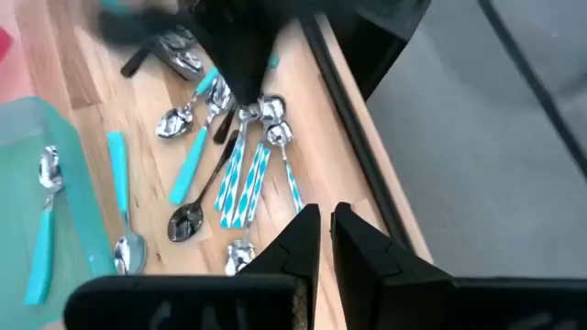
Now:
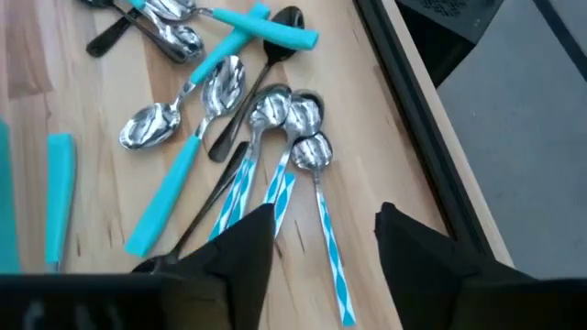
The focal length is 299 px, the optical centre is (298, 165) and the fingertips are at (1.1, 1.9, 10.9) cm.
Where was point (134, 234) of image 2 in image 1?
[171, 192]
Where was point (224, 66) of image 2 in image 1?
[218, 81]
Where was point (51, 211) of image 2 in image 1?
[117, 181]
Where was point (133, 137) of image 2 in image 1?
[167, 130]
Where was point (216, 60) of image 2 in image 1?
[213, 78]
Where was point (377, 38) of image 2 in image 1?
[319, 58]
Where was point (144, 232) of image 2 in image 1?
[177, 191]
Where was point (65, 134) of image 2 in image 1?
[117, 132]
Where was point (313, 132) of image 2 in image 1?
[279, 121]
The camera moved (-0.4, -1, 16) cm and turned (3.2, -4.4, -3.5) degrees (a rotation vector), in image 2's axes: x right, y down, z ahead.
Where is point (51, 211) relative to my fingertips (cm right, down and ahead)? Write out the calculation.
Match in image 1: (117, 181)
Lens distortion: small
Corrected for the turn = (117, 181) rotated by (-3.2, 4.4, 3.5) degrees = (145, 187)
Disparity in x = 145 - 51 = 94 px
Pixels from centre = 145 - 298 = -153 px
Depth = (focal length · move right - pixels from centre · move ahead) / disparity = (299 · (-0.4) - (-153) · 16) / 94 = (-119.6 - (-2448)) / 94 = 2328.4 / 94 = 24.8 cm
Right of the camera ≈ -20.8 cm
Down from the camera ≈ 3.8 cm
Offset = (right, down, depth) - fingertips = (-20.8, 3.8, 24.8) - (1.1, 1.9, 10.9) = (-21.9, 1.9, 13.9) cm
Between the fingers? no
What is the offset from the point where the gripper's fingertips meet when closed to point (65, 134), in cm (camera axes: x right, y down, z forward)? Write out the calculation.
Match in image 1: (117, 132)
Lens distortion: small
Corrected for the turn = (117, 132) rotated by (-3.2, 4.4, 3.5) degrees = (150, 140)
Disparity in x = 150 - 65 = 85 px
Pixels from centre = 150 - 298 = -148 px
Depth = (focal length · move right - pixels from centre · move ahead) / disparity = (299 · (-0.4) - (-148) · 16) / 85 = (-119.6 - (-2368)) / 85 = 2248.4 / 85 = 26.5 cm
Right of the camera ≈ -20.9 cm
Down from the camera ≈ -2.9 cm
Offset = (right, down, depth) - fingertips = (-20.9, -2.9, 26.5) - (1.1, 1.9, 10.9) = (-22.0, -4.8, 15.6) cm
Between the fingers? no
